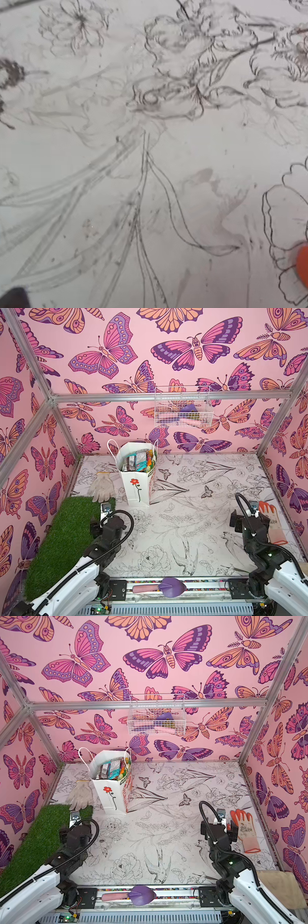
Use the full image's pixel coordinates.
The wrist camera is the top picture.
- the depth at the surface at (251, 36) (mm)? Number only.
= 330
- Give the 3D distance separating the surface at (156, 47) and the surface at (237, 70). Use mm. Number only.
= 64
- what is distance of the surface at (144, 109) to the camera
Use mm. Number only.
= 290
- depth of the surface at (90, 104)
Use mm. Number only.
= 292
- Please determine whether the surface at (156, 47) is closer to the camera than the surface at (76, 250). Yes or no?
= No
